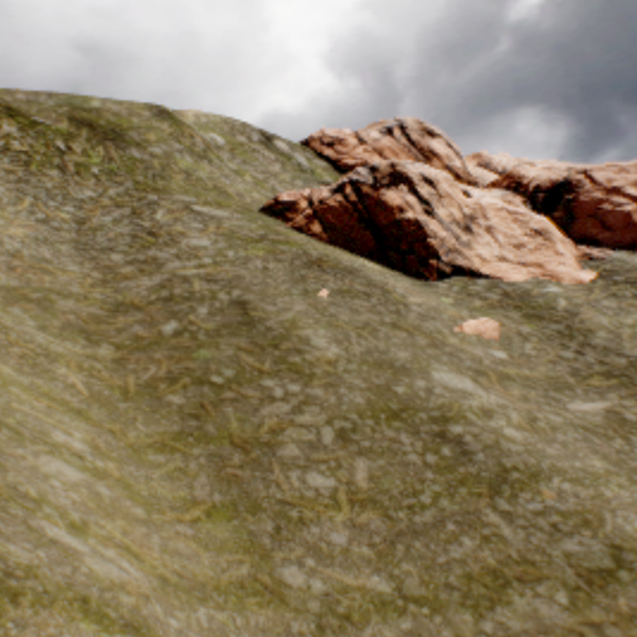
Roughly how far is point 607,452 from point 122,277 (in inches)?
820

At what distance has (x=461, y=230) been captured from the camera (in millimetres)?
42484

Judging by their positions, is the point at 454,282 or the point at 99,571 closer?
the point at 99,571

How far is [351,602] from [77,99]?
4699 cm

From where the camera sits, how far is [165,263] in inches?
1388

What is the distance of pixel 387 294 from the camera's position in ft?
113

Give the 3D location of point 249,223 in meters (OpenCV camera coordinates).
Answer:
(-3.80, -5.39, 41.96)

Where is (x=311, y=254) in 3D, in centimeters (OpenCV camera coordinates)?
(-33, -326, 3727)

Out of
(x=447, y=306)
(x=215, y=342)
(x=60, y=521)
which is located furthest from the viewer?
(x=447, y=306)

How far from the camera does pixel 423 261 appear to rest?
3955cm

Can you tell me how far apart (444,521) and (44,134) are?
1462 inches

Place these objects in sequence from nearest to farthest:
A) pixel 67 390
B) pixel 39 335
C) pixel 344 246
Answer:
pixel 67 390
pixel 39 335
pixel 344 246

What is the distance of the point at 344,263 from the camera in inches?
1456

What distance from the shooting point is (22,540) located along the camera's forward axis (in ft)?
46.2

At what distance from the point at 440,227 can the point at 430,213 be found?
110cm

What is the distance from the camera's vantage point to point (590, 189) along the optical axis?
4644 centimetres

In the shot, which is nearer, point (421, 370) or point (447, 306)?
point (421, 370)

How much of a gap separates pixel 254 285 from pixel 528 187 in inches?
862

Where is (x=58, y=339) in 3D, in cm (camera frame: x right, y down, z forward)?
(-911, 67, 2700)

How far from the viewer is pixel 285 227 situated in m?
42.0

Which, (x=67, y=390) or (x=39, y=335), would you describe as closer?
(x=67, y=390)

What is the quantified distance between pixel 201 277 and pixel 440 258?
12.9 meters

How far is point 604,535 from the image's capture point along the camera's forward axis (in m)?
20.3
